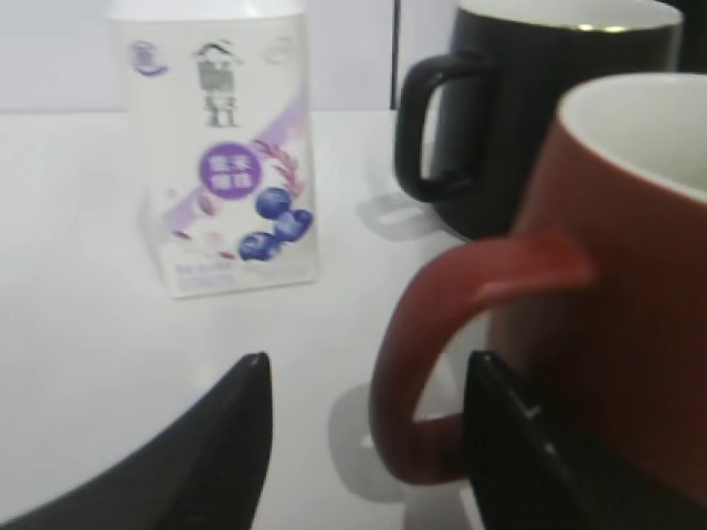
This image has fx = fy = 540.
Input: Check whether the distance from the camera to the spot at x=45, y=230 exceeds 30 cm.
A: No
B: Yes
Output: A
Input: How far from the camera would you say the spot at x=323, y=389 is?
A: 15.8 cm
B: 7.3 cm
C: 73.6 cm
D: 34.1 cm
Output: A
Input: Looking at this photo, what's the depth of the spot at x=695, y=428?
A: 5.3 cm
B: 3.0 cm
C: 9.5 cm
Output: C
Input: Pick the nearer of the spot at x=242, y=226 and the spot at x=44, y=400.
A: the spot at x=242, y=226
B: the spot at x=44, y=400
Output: B
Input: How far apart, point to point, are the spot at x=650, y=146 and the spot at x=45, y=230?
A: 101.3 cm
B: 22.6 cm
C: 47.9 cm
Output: B
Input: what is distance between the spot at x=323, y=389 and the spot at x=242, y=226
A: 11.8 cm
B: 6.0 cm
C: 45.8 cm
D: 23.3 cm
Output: B
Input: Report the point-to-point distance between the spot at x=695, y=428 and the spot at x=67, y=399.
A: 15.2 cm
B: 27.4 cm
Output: A
